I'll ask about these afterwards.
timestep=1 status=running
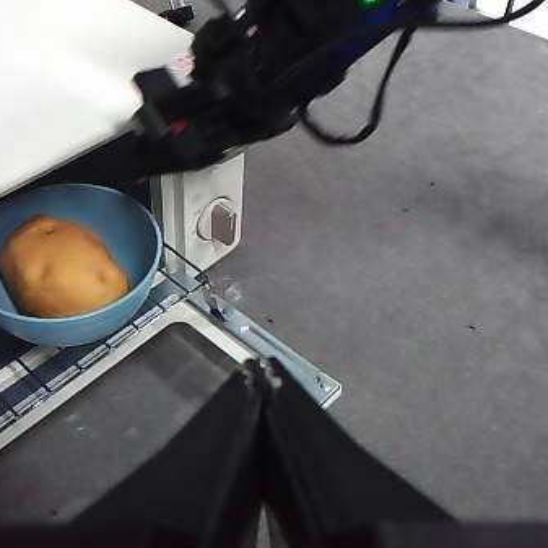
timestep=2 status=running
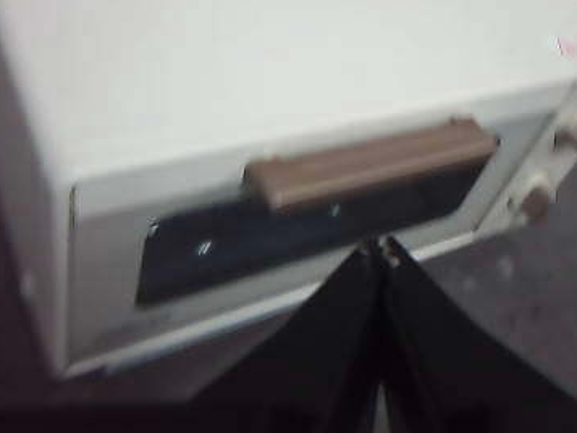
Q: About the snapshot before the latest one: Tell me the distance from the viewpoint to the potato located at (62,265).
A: 18.0 inches.
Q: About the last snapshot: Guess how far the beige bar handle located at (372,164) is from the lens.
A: 14.1 inches.
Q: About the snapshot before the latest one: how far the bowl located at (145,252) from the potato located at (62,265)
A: 2.6 inches.
